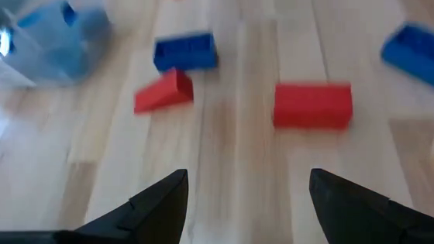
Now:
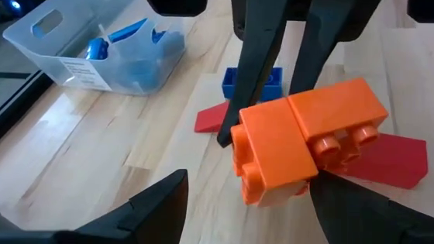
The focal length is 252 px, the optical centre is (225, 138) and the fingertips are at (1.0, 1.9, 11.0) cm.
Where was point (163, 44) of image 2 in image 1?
[82, 24]
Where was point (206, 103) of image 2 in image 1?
[141, 81]
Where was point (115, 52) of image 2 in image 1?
[30, 41]
